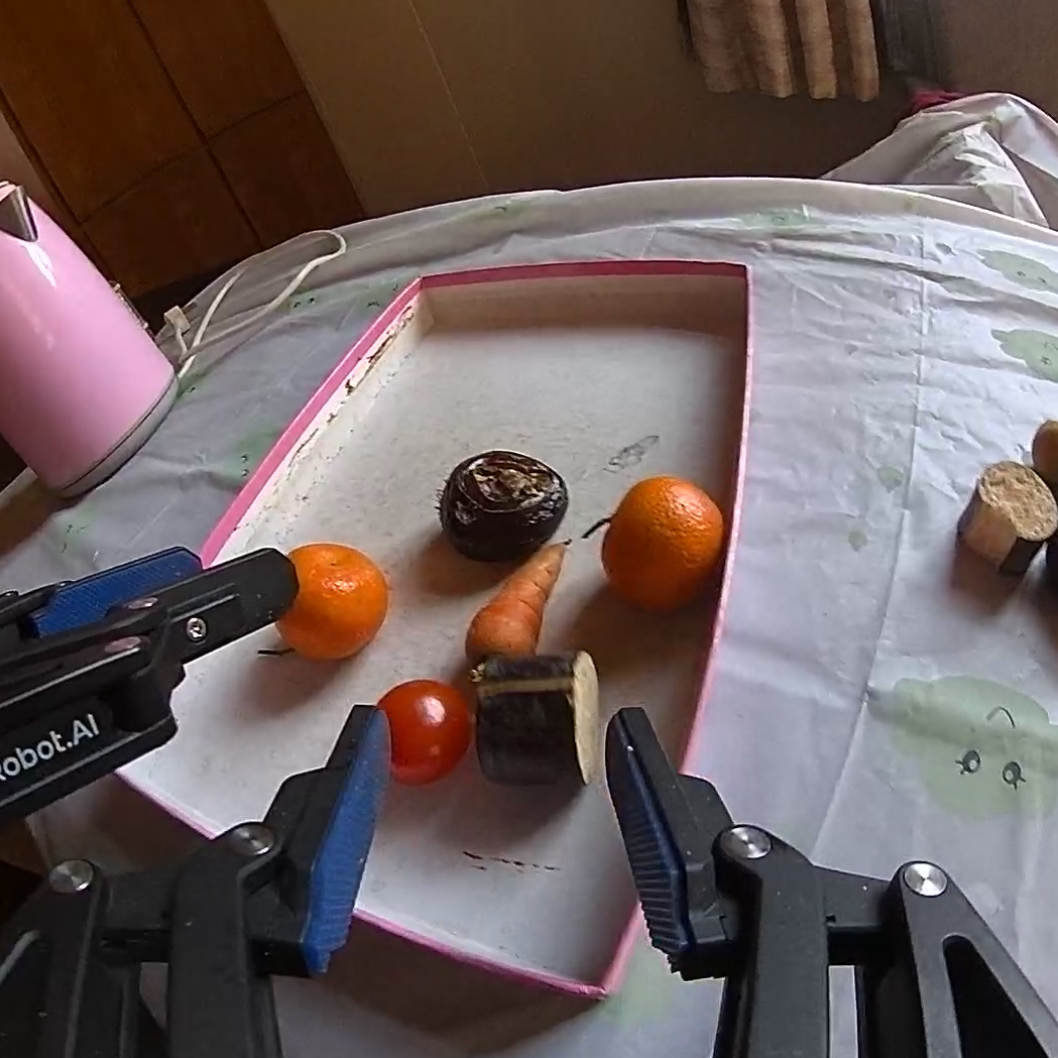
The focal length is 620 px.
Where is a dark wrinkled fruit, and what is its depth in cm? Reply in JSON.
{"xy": [501, 503], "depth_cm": 20.5}
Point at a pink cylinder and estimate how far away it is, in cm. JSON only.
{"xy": [25, 321], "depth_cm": 31.1}
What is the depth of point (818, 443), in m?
0.22
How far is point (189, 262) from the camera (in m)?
1.16
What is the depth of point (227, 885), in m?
0.07
